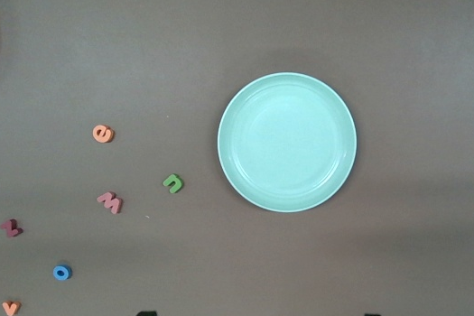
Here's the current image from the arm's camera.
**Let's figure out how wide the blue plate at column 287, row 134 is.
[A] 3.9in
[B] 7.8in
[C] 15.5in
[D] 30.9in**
[B]

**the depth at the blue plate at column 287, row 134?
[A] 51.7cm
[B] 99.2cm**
[A]

